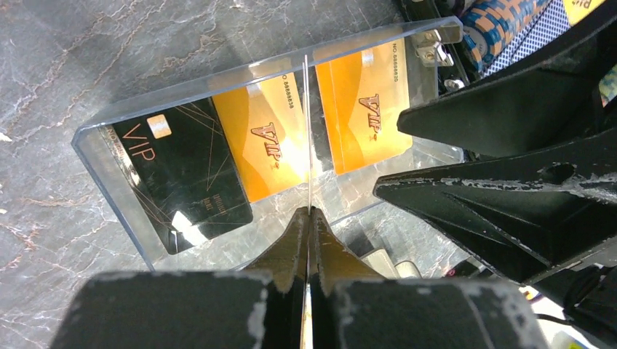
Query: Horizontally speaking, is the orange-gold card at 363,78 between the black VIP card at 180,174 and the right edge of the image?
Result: yes
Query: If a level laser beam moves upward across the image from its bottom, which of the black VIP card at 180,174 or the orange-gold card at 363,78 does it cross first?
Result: the black VIP card
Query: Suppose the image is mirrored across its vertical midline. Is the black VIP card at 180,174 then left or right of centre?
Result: right
